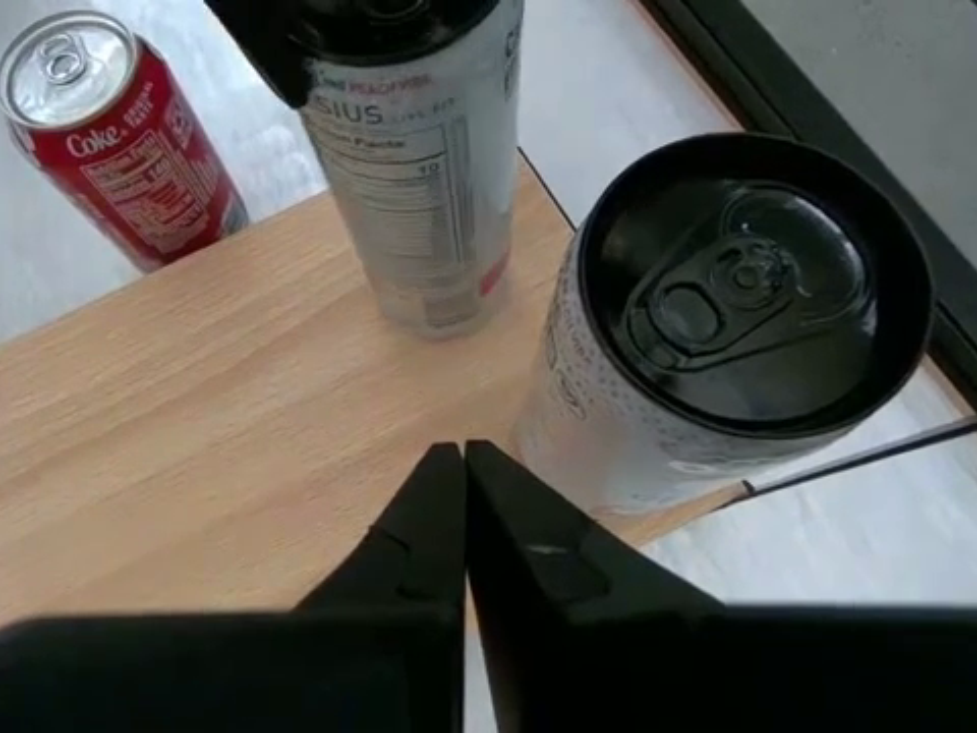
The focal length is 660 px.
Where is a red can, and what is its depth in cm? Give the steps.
Location: (106, 131)
Endpoints: (50, 176), (184, 98)
Apparent size = √((184 − 50)² + (176 − 98)²) = 155 px
Actual size ≈ 5.8 cm
Distance = focal length × actual size / apparent size = 660 × 5.8 / 155 = 24.7 cm
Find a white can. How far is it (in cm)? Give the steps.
Location: (735, 343)
Endpoints: (642, 159), (767, 466)
Apparent size = √((767 − 642)² + (466 − 159)²) = 331 px
Actual size ≈ 5.8 cm
Distance = focal length × actual size / apparent size = 660 × 5.8 / 331 = 11.6 cm
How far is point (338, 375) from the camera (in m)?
0.273
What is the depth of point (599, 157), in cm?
34.6
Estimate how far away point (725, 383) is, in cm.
11.0
